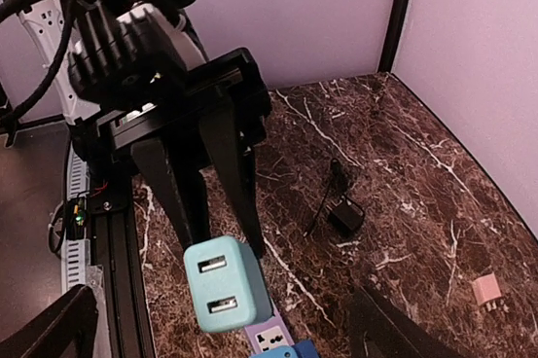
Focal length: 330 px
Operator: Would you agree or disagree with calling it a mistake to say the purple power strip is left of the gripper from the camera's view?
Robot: agree
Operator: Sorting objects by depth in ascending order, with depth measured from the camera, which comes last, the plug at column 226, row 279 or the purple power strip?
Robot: the purple power strip
